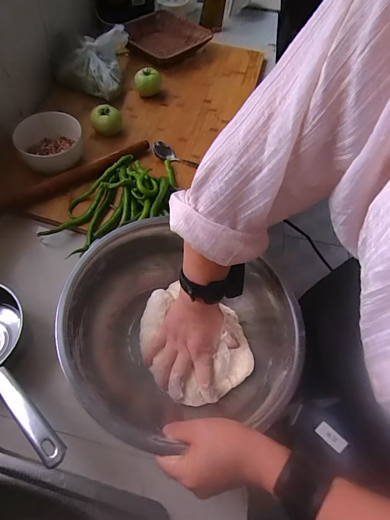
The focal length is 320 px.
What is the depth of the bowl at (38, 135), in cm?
66.3
